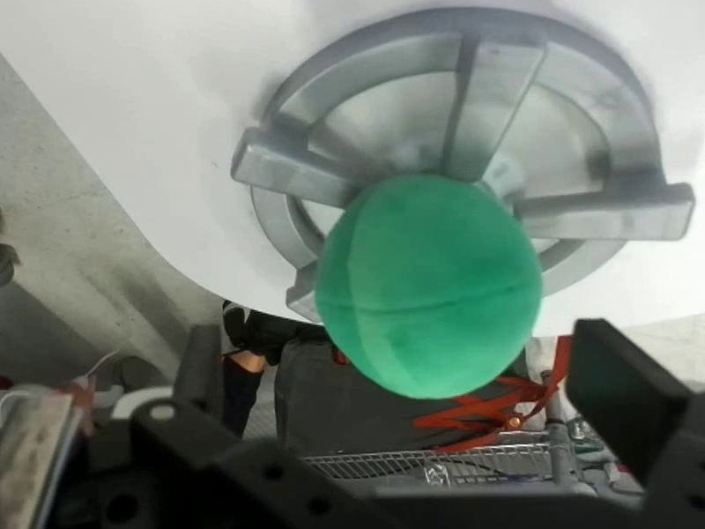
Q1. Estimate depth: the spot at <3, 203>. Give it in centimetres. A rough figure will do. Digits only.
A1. 97

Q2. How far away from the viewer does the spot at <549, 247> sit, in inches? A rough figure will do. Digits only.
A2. 10

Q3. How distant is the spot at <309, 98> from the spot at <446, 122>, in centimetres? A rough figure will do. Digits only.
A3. 4

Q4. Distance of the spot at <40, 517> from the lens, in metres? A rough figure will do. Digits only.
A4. 0.09

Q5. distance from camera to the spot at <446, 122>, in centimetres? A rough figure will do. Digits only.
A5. 21

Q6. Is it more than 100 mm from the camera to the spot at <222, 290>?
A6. Yes

